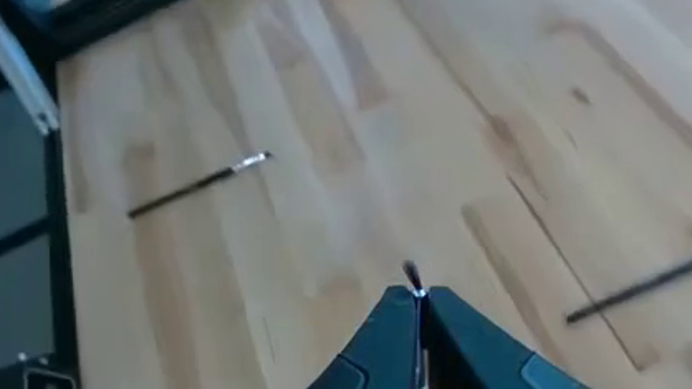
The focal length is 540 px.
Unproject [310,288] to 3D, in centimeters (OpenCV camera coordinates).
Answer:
(-2.6, 7.0, 40.2)

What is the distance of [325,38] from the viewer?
538 mm

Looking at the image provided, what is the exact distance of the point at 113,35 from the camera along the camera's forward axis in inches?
25.53

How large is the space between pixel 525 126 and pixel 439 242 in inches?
4.63

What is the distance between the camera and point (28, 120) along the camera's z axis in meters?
0.61

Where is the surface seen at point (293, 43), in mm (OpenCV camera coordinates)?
(-51, -148, 548)

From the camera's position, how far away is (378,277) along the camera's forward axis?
0.39 meters

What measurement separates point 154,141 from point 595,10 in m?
0.42

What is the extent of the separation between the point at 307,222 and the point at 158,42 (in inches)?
12.41

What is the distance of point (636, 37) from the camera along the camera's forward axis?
16.96 inches

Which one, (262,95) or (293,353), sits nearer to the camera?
(293,353)

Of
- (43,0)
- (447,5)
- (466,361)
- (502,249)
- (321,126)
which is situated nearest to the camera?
(466,361)

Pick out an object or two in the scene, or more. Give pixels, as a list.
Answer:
- thin held brush (414, 280)

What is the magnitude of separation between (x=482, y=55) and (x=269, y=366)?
0.31m

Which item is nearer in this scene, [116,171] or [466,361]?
[466,361]

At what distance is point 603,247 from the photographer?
352 mm

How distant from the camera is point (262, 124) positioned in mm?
504

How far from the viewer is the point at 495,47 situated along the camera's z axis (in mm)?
469
